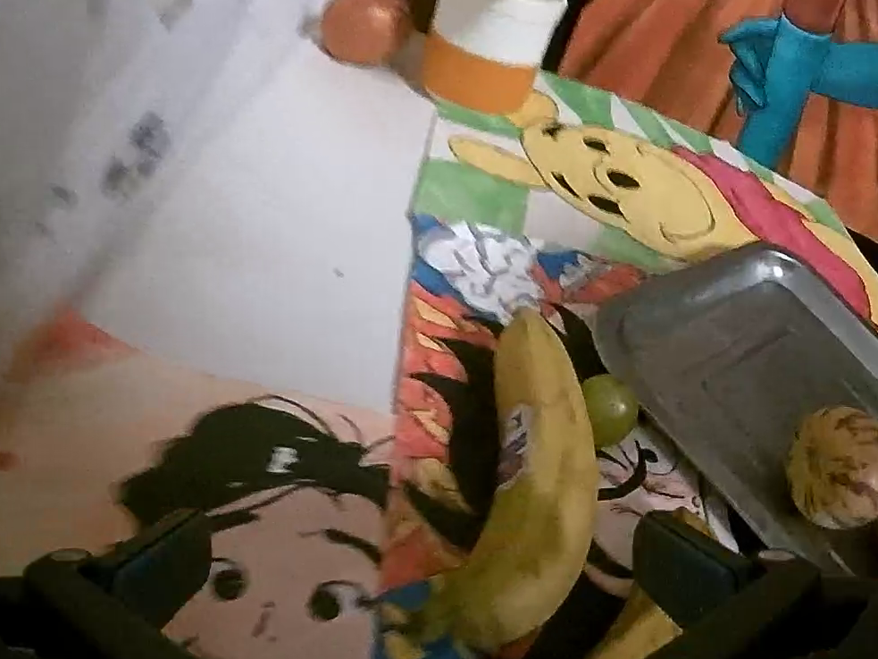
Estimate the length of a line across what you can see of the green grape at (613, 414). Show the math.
Real size ≈ 2.5 cm
Edge pixels: (604, 374), (620, 441)
Size in pixels = √((620 − 604)² + (441 − 374)²) = 69 px
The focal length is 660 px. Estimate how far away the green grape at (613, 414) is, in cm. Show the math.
Depth = focal length × real size / size in pixels = 660 × 2.5 / 69 = 23.9 cm
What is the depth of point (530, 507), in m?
0.174
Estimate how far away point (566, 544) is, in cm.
17.0
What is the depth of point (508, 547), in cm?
16.6
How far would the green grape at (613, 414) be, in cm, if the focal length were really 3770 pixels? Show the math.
Depth = focal length × real size / size in pixels = 3770 × 2.5 / 69 = 136.6 cm
